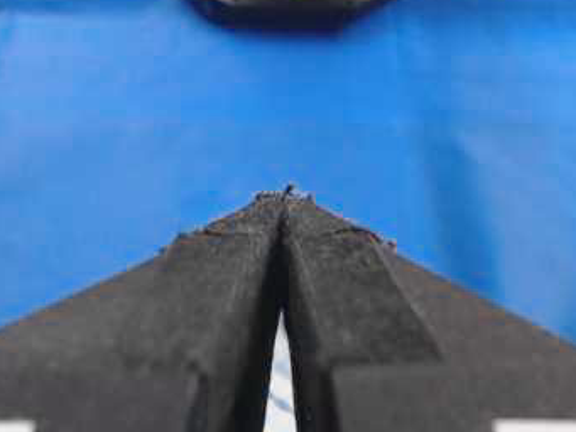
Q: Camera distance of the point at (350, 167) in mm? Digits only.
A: 679
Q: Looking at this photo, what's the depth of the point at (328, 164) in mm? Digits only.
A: 682
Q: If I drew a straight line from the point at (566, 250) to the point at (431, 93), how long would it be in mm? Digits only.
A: 638
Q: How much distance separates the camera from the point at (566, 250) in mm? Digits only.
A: 131
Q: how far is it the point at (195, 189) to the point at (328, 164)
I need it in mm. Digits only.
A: 88
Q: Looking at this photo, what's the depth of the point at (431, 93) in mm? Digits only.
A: 758
